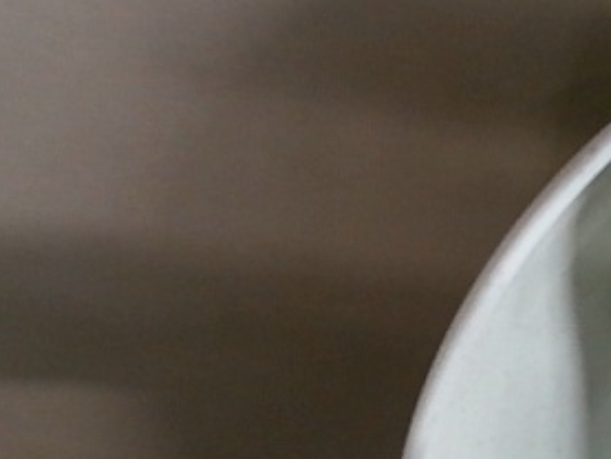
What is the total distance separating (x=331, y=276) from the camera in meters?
0.235

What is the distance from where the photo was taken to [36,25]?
0.677ft

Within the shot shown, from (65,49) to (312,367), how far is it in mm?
103

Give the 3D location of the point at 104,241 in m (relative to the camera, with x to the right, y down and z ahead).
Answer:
(-0.049, 0.003, 0.224)

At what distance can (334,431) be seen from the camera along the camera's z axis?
25.0 centimetres

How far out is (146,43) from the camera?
0.691ft

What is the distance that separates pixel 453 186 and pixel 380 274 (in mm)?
32

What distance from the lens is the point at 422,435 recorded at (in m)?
0.143

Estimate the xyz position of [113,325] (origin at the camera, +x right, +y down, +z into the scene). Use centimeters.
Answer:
(-4.8, 2.5, 23.1)

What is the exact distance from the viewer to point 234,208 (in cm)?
22.6

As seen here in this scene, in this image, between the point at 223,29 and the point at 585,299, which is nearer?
the point at 585,299

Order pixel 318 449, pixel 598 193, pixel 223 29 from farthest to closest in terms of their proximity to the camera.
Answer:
pixel 318 449, pixel 223 29, pixel 598 193

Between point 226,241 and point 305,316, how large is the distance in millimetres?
31

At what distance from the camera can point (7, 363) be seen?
0.757 feet

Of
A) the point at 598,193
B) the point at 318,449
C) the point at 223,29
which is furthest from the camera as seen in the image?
the point at 318,449

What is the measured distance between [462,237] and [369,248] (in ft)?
0.087

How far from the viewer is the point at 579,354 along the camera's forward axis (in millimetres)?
164

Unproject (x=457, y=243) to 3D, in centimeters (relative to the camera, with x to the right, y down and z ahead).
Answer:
(4.3, 0.4, 23.7)

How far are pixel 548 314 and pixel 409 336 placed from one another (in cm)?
8.8

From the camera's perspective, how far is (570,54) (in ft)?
0.733

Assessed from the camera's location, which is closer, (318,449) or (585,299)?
(585,299)

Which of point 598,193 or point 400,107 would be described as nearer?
point 598,193

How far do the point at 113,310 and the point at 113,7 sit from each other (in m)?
0.075
